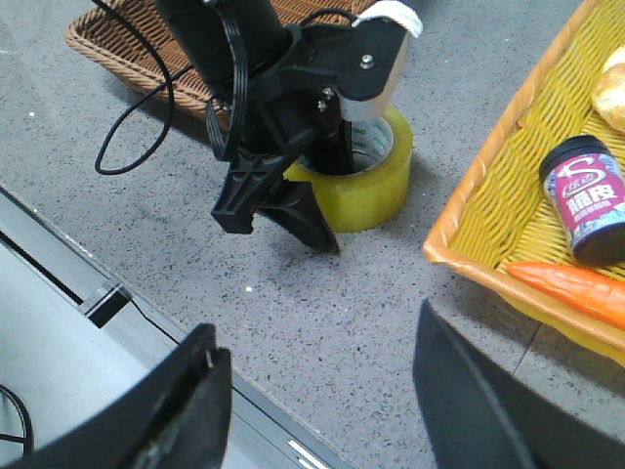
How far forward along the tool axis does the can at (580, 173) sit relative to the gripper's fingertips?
21.5 cm
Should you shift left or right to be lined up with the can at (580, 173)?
Right
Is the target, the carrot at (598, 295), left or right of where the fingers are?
Right
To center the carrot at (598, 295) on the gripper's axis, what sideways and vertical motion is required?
16.4 cm right and 6.8 cm down
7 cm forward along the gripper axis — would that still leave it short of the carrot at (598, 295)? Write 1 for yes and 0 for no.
1
